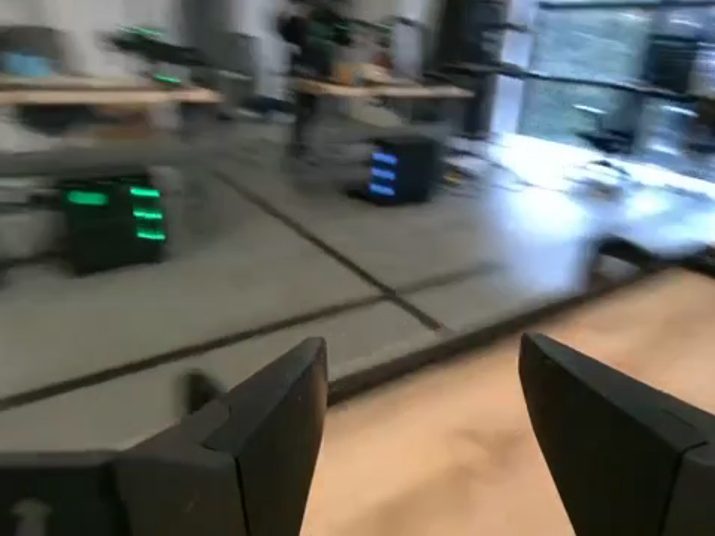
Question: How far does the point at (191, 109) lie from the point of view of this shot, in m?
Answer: 2.551 meters or so.

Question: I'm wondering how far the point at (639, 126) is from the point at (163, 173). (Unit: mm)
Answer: I get 3987 millimeters.

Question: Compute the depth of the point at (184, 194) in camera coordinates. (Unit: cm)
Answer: Somewhere near 300.8 centimeters.

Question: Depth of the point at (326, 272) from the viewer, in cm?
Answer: It's about 244.7 centimeters away.

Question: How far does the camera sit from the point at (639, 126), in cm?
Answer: It's roughly 423.6 centimeters from the lens.

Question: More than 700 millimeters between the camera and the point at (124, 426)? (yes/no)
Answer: yes

